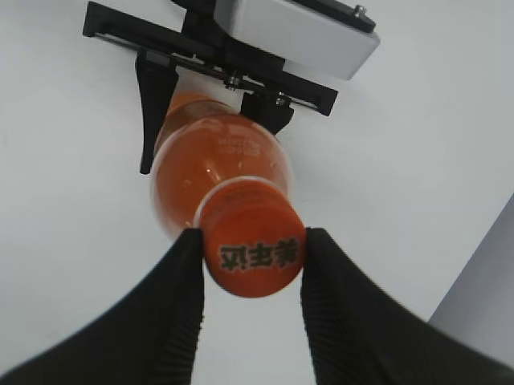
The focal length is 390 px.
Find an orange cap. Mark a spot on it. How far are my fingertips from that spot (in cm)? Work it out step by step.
Where the fingertips would meet: at (255, 260), depth ≈ 12.1 cm
Orange cap: at (254, 232), depth ≈ 10.7 cm
Ahead = object depth - fingertip depth = 10.7 - 12.1 = -1.4 cm
Right of the fingertips ≈ 0.0 cm
Down from the fingertips ≈ -1.1 cm
Distance = sqrt(ahead^2 + right^2 + down^2) = sqrt((-1.4)^2 + 0.0^2 + (-1.1)^2) = 1.8 cm
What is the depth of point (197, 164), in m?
0.15
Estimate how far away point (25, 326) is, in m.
0.34
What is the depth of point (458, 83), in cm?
39.1
